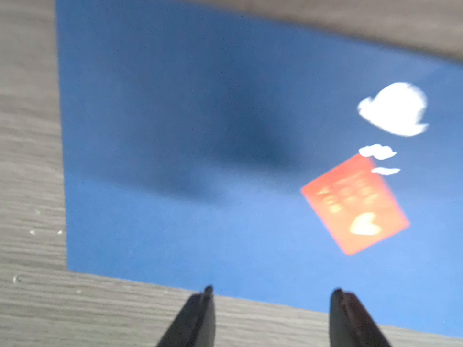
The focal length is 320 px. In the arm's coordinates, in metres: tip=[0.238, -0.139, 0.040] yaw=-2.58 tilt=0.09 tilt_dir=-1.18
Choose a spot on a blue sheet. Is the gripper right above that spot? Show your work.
Blue sheet: pixel (208, 100)
Spot straight below the gripper: (262, 232)
Gap right in the picture ≈ -0.018 m
Gap up in the picture ≈ 0.052 m
Picture right, in the arm's axes = (cos(yaw), sin(yaw)) = (cos(-2.58), sin(-2.58)) = (-0.846, -0.533)
Picture up, in the arm's axes = (-sin(yaw), cos(yaw)) = (0.533, -0.846)
Move = gap right × picture right + gap up × picture up = -0.018 × (-0.846, -0.533) + 0.052 × (0.533, -0.846) = (0.043, -0.034) m
Target = tip + move = (0.238, -0.139) + (0.043, -0.034) = (0.281, -0.173) m
Length of the move = √(0.043² + (-0.034)²) = 0.055 m
Lined up (within 0.02 m)? 0.055 ≥ 0.02, so no
